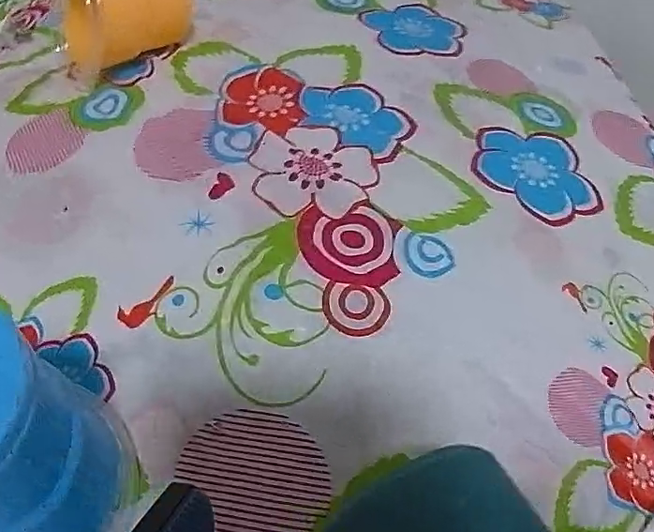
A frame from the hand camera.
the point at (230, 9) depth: 0.418m.
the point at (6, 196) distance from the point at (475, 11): 0.393m.
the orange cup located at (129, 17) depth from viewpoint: 0.320m.
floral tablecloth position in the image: (349, 195)
